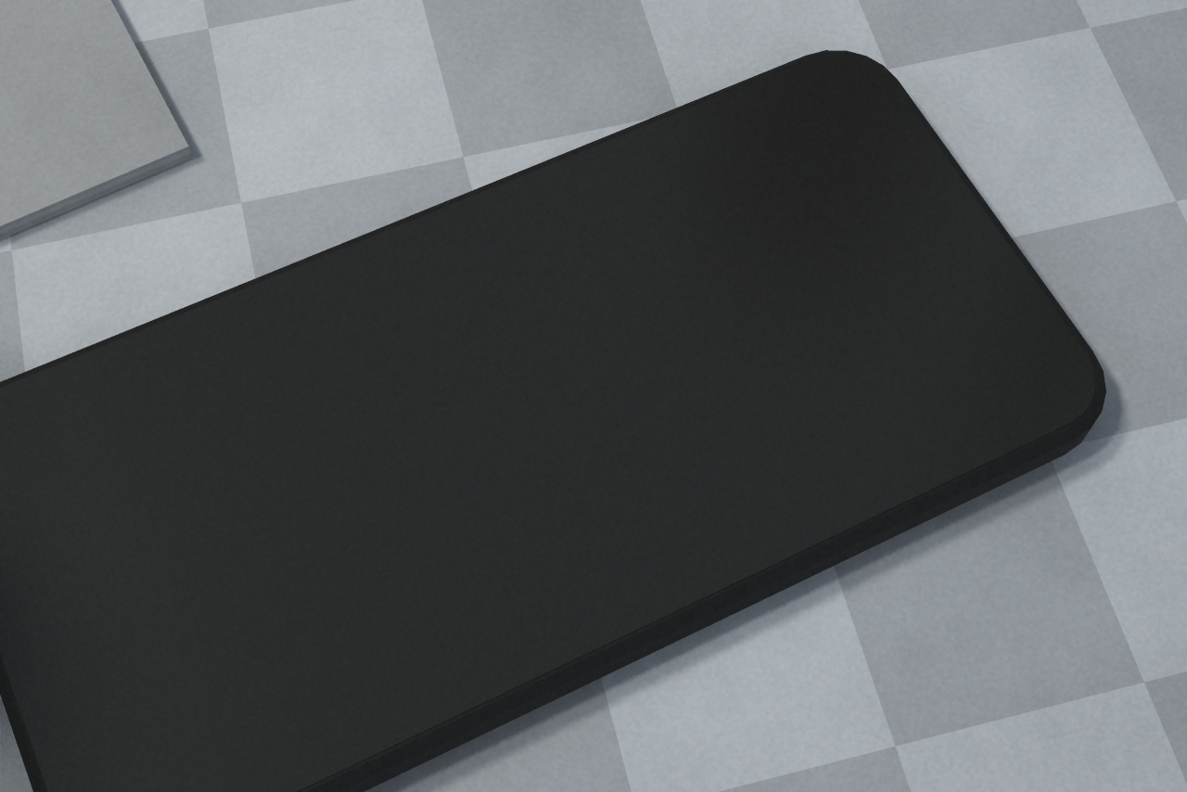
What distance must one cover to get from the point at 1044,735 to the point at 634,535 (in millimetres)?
61

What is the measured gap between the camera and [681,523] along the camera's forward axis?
22.4 cm

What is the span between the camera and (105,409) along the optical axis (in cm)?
23.1

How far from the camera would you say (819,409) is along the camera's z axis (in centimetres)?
23.2

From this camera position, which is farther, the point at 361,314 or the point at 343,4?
the point at 343,4

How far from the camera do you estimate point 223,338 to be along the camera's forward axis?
0.237 m

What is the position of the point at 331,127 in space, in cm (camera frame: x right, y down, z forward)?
(-4.3, -4.4, 26.4)

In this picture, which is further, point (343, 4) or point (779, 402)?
point (343, 4)

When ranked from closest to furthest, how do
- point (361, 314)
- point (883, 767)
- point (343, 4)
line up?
1. point (883, 767)
2. point (361, 314)
3. point (343, 4)

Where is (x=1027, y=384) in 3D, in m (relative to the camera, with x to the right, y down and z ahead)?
(0.063, -0.002, 0.234)

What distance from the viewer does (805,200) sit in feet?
0.813

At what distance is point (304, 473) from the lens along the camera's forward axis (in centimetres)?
22.7

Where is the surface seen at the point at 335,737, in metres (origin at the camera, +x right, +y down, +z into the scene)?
(-0.033, 0.044, 0.210)

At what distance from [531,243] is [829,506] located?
0.060 metres

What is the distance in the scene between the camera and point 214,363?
0.770ft

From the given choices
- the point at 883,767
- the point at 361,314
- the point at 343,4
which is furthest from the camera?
the point at 343,4

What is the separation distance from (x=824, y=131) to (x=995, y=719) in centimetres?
9.3

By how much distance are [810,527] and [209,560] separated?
0.082 m

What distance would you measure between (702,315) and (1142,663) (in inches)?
3.08

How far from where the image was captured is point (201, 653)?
0.706ft

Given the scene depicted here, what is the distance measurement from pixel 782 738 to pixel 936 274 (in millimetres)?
73

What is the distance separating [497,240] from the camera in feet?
0.802

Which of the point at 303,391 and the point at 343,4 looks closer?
the point at 303,391
